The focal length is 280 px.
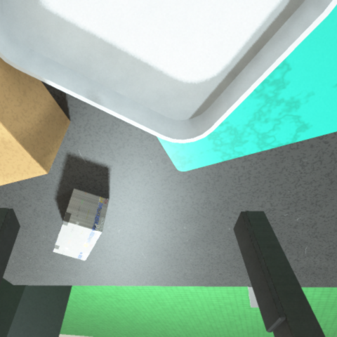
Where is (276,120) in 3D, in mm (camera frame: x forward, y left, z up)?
(364, -126, 57)

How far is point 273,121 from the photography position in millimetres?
365

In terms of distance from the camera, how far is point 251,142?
0.390 meters

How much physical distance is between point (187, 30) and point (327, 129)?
8.28 inches

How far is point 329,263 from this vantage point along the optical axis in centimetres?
61.7

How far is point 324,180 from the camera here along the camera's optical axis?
0.441 m

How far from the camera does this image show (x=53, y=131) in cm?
32.9

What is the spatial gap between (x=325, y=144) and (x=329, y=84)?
0.089 meters

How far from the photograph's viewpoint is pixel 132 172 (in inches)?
17.41

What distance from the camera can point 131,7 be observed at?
26.6cm

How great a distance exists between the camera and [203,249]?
608 millimetres

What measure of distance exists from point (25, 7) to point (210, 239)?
1.603 feet

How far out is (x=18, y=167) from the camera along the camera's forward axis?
298mm

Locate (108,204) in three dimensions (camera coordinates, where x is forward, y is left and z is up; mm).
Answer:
(488, 108, -63)

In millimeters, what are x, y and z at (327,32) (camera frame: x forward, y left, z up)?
(290, -144, 127)
